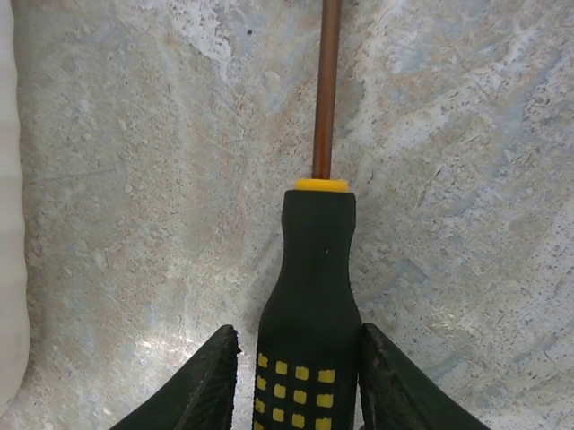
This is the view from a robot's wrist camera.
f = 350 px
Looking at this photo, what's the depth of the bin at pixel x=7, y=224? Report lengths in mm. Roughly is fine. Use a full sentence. The range from the camera to the bin at pixel x=7, y=224 is 102 mm.
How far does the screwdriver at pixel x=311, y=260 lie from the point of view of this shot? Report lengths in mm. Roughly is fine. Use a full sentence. The distance between the lens and the screwdriver at pixel x=311, y=260 is 86 mm.
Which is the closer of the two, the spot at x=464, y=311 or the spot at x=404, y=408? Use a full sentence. Of the spot at x=464, y=311 and the spot at x=404, y=408, the shallower in depth is the spot at x=404, y=408.
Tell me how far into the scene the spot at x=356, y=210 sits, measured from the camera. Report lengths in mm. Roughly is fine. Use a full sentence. The estimated depth of the spot at x=356, y=210 from the camera is 99 mm.
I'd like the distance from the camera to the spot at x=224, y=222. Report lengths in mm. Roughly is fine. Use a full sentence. The spot at x=224, y=222 appears at a camera distance of 105 mm.
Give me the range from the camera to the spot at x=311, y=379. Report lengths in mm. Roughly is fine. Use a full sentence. The spot at x=311, y=379 appears at a camera distance of 82 mm.
